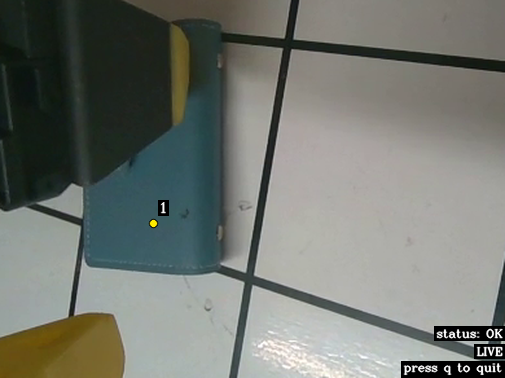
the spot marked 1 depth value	21.6 centimeters.
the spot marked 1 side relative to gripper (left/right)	Left.
